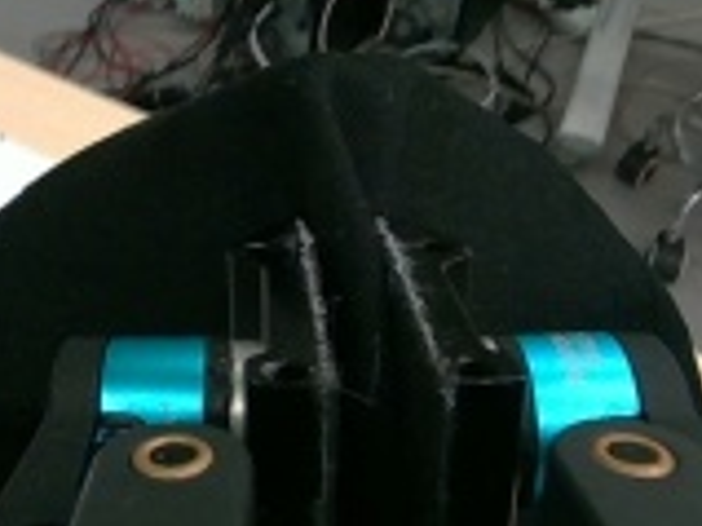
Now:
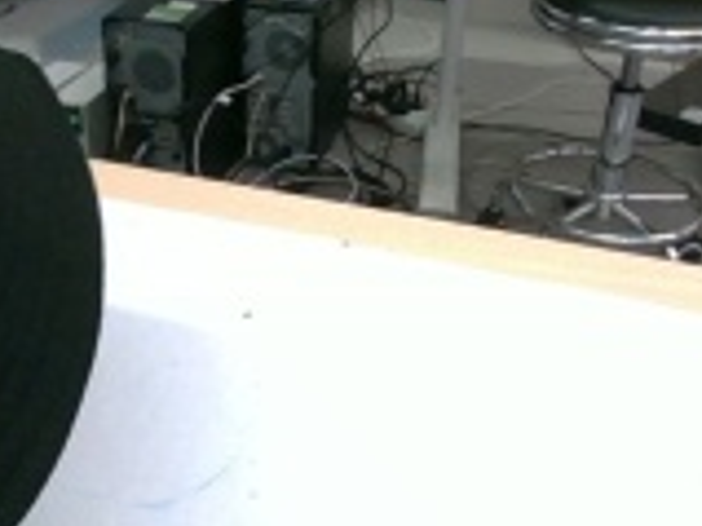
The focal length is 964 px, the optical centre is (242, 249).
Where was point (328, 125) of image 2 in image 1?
[481, 10]
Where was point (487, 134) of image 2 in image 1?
[662, 48]
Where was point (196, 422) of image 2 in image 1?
out of view
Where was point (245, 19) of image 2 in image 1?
out of view
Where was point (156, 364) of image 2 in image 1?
hidden
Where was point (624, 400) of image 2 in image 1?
out of view
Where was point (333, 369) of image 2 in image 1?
out of view
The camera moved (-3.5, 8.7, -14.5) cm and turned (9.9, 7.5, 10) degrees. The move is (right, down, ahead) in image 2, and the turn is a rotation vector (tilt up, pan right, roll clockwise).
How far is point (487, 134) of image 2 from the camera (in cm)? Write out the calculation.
Same point in image 1: (662, 48)
Lens distortion: small
With the camera's turn undone = (662, 48) rotated by (-9.9, -7.5, -10) degrees = (487, 168)
Disparity in y = 168 - 134 = 34 px
Pixels from centre = 168 - 249 = -81 px
Depth = (focal length × move down - pixels from centre × move ahead) / disparity = (964 × 8.7 - (-81) × (-14.5)) / 34 = (8386.8 - 1174.5) / 34 = 7212.3 / 34 = 212.1 cm
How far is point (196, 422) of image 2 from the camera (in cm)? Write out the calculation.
Same point in image 1: out of view, so can't triangulate
Depth by eye ≈ 38.8 cm
